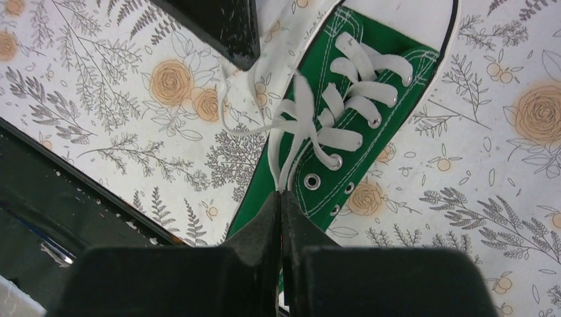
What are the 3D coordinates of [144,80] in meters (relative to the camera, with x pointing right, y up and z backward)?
(-0.122, 0.072, -0.250)

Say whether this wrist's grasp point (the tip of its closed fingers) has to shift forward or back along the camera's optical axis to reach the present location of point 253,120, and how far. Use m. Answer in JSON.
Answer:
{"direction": "forward", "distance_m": 0.087}

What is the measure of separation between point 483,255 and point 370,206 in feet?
0.298

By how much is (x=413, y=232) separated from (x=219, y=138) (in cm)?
17.4

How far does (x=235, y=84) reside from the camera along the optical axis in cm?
23.7

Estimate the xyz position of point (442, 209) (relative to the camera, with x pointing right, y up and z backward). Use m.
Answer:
(0.122, -0.036, -0.217)

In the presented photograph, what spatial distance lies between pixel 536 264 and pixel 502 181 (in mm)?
66

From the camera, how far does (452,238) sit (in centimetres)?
21.7

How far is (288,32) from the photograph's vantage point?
0.229m

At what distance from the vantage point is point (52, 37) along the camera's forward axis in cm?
26.2

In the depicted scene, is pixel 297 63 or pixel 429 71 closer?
pixel 429 71

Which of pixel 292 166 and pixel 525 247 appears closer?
pixel 292 166

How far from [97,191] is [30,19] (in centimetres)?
17.3

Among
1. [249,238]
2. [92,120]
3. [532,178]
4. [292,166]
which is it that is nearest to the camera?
[249,238]

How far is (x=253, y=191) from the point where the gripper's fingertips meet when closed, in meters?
0.047

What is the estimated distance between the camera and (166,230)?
25.4 centimetres

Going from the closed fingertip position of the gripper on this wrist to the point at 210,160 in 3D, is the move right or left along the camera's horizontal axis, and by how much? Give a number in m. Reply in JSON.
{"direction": "left", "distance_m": 0.062}

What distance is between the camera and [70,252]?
267 mm

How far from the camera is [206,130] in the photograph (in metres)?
0.243

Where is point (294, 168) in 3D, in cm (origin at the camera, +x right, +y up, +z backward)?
(0.6, -0.4, -16.6)

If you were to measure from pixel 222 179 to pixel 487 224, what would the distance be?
209mm

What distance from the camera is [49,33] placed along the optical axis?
262mm

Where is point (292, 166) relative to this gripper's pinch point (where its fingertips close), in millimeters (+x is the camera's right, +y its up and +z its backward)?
(6, 16, -16)

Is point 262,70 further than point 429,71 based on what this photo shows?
Yes

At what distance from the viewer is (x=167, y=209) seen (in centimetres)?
25.2

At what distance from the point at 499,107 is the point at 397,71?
10.3 centimetres

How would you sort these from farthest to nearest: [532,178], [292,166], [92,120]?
[92,120] > [532,178] > [292,166]
